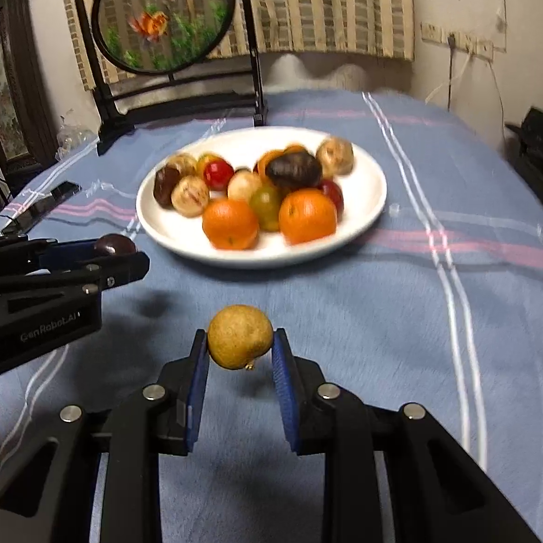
Before the grasp: does the orange located at <306, 210> fit within a 0.02 metres grip aperture? (Y/N)
N

Is the red tomato located at <219, 173> or is the orange located at <306, 210> the farther one from the camera?
red tomato

So how far away from us is the small yellow fruit located at <239, 334> in this picture? Answer in m.
0.11

How far away from the viewer does the white plate sit? Answer in m.
0.27

Straight-line distance, the white plate located at <363, 187> to the orange located at <306, 210>? Answer in m.
0.11

